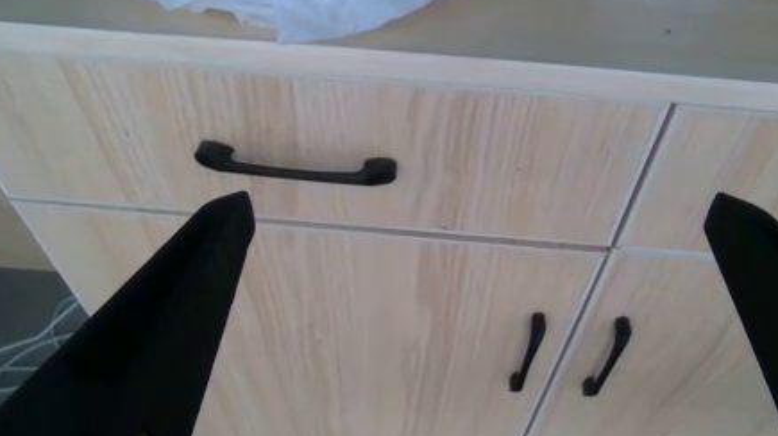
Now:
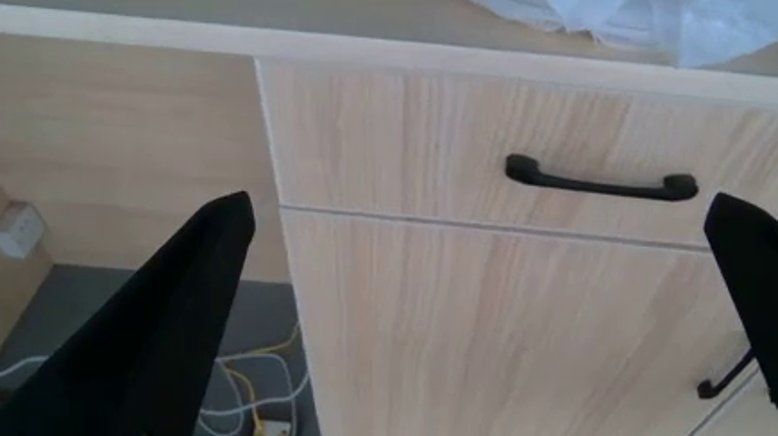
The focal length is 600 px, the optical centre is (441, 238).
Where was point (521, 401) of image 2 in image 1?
[343, 395]
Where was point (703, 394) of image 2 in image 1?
[513, 386]
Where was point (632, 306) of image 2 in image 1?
[400, 296]
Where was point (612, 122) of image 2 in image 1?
[284, 104]
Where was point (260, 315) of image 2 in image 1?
hidden
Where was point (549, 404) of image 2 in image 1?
[373, 399]
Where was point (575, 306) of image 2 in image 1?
[344, 297]
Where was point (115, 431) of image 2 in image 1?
on the gripper
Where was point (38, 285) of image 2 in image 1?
out of view
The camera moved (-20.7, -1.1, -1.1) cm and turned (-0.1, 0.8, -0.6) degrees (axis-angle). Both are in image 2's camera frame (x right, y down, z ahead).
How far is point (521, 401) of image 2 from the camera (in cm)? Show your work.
Same point in image 1: (343, 395)
Lens distortion: small
Corrected for the turn = (343, 395) rotated by (0.1, -0.8, 0.6) degrees = (333, 393)
Disparity in x = 333 − 521 = -188 px
Pixels from centre = 333 − 441 = -108 px
Depth = (focal length × move right − pixels from centre × move ahead) / disparity = (600 × (-20.7) − (-108) × (-1.1)) / (-188) = (-12420 − 118.8) / (-188) = -12538.8 / (-188) = 66.7 cm
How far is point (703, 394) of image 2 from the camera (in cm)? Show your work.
Same point in image 1: (513, 386)
Lens distortion: small
Corrected for the turn = (513, 386) rotated by (0.1, -0.8, 0.6) degrees = (503, 385)
Disparity in x = 503 − 703 = -200 px
Pixels from centre = 503 − 441 = 62 px
Depth = (focal length × move right − pixels from centre × move ahead) / disparity = (600 × (-20.7) − 62 × (-1.1)) / (-200) = (-12420 − (-68.2)) / (-200) = -12351.8 / (-200) = 61.8 cm
